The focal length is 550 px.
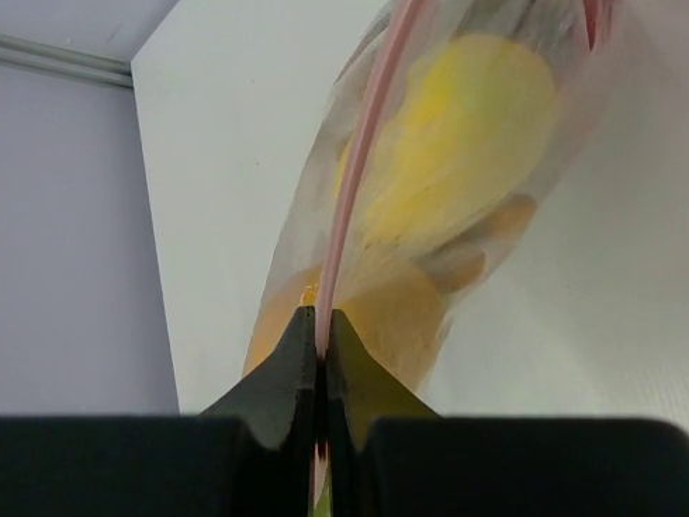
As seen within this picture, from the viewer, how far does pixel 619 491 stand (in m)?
0.032

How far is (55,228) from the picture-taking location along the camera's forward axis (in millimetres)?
709

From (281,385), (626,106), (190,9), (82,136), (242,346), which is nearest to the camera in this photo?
(281,385)

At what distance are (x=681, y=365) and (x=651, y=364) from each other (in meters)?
0.015

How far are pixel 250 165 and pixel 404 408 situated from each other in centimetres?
53.6

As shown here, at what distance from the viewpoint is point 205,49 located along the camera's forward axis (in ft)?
2.156

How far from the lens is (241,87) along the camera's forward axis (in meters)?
0.605

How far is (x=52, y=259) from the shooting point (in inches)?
27.38

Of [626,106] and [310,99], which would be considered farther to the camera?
[310,99]

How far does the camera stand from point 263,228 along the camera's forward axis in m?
0.577

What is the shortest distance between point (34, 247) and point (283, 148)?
0.370m

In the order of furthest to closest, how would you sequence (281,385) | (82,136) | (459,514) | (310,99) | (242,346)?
(82,136) → (242,346) → (310,99) → (281,385) → (459,514)

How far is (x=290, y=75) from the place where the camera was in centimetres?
54.7

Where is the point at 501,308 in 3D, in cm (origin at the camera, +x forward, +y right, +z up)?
(38.9, 10.9, -3.5)

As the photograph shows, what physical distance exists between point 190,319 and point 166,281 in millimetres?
75

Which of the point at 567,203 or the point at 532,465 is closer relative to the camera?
the point at 532,465

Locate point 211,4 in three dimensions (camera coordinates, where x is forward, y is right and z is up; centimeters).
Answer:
(64.7, -15.9, 30.4)

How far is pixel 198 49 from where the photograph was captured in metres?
0.667

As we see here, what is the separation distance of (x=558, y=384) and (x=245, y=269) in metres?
0.351

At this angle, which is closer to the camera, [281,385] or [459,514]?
[459,514]

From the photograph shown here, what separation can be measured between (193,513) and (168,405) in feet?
2.556

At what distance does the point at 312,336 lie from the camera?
0.399 feet

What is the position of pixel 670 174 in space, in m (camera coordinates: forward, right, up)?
(0.316, 0.185, 0.048)
